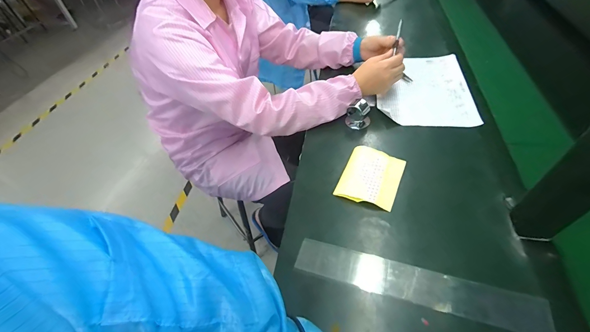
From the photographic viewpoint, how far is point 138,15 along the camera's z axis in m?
0.546

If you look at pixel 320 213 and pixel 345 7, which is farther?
pixel 345 7

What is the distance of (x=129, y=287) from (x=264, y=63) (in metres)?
1.444

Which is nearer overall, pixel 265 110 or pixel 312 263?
pixel 312 263

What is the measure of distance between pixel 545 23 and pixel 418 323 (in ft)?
7.888

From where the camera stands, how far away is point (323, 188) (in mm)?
504

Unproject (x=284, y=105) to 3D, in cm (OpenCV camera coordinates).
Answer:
(-2.3, -13.0, 58.8)

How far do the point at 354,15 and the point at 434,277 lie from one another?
1097 millimetres

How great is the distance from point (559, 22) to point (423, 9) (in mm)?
1504

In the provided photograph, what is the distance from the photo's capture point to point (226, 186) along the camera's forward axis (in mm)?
793

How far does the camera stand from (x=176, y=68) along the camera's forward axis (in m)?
0.545

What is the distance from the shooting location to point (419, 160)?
1.768ft

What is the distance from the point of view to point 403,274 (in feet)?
1.259

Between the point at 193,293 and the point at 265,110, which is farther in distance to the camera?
the point at 265,110

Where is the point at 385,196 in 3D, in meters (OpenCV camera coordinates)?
(0.153, 0.051, 0.468)

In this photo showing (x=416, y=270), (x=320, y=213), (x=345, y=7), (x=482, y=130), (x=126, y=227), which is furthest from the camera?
(x=345, y=7)

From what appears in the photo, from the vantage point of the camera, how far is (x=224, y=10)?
0.662m

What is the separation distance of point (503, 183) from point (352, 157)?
25.5 centimetres

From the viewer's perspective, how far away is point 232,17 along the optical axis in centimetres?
67.5

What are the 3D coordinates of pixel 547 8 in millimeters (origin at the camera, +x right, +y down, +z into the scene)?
(1646, -1028, 1800)

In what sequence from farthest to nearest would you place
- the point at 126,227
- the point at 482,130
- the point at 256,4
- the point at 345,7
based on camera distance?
the point at 345,7 > the point at 256,4 > the point at 482,130 > the point at 126,227

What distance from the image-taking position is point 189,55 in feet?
1.763

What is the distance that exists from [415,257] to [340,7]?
1097 millimetres
